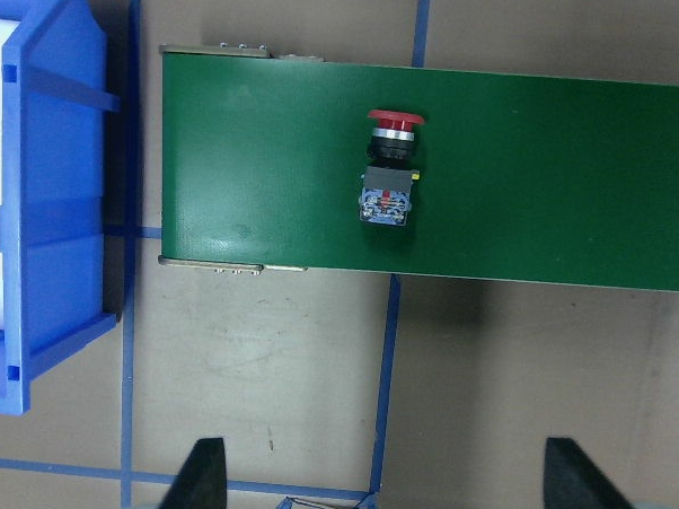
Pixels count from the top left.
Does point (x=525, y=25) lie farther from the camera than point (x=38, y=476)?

no

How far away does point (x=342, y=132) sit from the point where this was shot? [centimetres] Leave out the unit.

38.3

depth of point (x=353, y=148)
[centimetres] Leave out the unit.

38.4

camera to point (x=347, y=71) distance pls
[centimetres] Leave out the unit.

37.5

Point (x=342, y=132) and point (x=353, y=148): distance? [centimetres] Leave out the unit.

1.4

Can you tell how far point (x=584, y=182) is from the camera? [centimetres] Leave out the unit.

38.2

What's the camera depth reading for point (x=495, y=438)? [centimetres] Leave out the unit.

48.6

